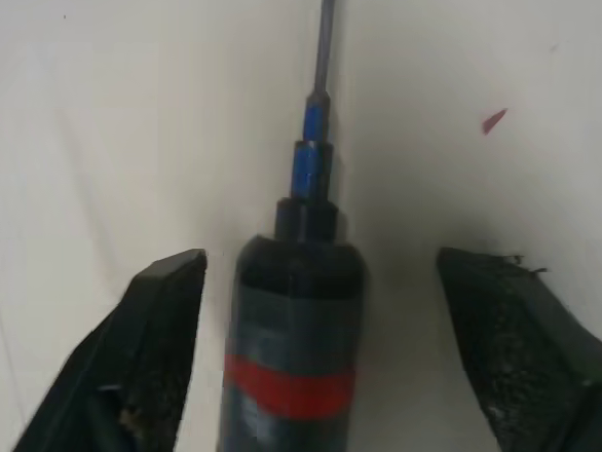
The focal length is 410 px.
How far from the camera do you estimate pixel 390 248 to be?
0.111 metres

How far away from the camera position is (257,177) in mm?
126

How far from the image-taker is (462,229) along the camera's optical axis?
104mm

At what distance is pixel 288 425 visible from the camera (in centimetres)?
9.0

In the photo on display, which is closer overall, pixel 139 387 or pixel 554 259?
pixel 139 387

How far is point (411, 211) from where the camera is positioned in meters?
0.109

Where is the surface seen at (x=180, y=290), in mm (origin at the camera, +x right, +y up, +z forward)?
(-26, -14, 85)

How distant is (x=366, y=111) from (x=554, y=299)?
0.067m

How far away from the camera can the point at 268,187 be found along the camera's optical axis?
4.91 inches

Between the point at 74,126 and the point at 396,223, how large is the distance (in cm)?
14.5

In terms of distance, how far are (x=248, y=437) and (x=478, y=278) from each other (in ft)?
0.204

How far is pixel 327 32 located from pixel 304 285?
0.236ft

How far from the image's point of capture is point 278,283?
89mm

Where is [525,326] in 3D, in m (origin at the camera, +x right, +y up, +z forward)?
(0.036, -0.016, 0.065)

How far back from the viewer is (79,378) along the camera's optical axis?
0.060 m

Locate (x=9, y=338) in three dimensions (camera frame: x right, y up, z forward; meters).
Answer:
(-0.155, -0.060, 0.209)

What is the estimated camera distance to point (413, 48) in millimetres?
107

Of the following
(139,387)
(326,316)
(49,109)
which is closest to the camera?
(139,387)

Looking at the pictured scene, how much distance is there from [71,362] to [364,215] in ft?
0.258

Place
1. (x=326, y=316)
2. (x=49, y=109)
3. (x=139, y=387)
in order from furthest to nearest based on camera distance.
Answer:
(x=49, y=109) > (x=326, y=316) > (x=139, y=387)

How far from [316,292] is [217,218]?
0.191 feet

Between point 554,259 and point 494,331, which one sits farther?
point 554,259
